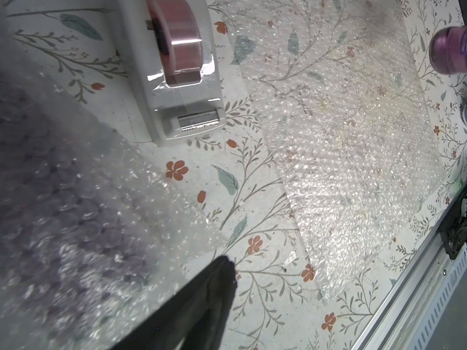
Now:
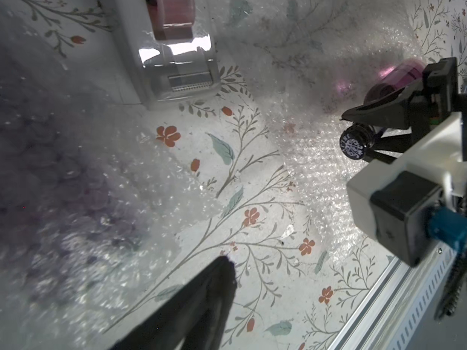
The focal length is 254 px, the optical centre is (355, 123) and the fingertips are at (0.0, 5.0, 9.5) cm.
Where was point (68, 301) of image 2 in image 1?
[84, 336]
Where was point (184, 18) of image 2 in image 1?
[193, 64]
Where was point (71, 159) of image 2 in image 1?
[90, 201]
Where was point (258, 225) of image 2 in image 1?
[262, 253]
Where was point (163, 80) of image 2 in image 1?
[174, 121]
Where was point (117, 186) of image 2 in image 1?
[129, 223]
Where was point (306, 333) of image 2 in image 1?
out of view
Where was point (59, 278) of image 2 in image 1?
[76, 315]
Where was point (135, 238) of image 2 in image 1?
[145, 273]
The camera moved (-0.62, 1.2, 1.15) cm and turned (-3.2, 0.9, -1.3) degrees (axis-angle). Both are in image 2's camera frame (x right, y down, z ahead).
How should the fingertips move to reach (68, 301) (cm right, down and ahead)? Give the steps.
Match in image 1: (84, 336)
Lens distortion: small, but non-square pixels can throw off triangulation
Estimated depth ~ 11.9 cm
Right of the camera ~ -13.5 cm
Down from the camera ~ 7.8 cm
From the fingertips = (right, down, depth) - fingertips = (-13.5, 7.8, 11.9) - (0.0, 5.0, 9.5) = (-13.5, 2.8, 2.4) cm
If I closed now, would that point be between the fingertips? no
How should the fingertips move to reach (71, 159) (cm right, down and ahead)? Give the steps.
Match in image 1: (90, 201)
Lens distortion: small, but non-square pixels can throw off triangulation
Estimated depth ~ 12.8 cm
Right of the camera = (x - centre x) * depth / focal length = (71 - 355) * 12.8 / 254 = -14.3 cm
Down from the camera = (y - centre y) * depth / focal length = (159 - 123) * 12.8 / 254 = 1.8 cm
From the fingertips = (right, down, depth) - fingertips = (-14.3, 1.8, 12.8) - (0.0, 5.0, 9.5) = (-14.3, -3.2, 3.3) cm
If I closed now, would that point be between the fingertips? no
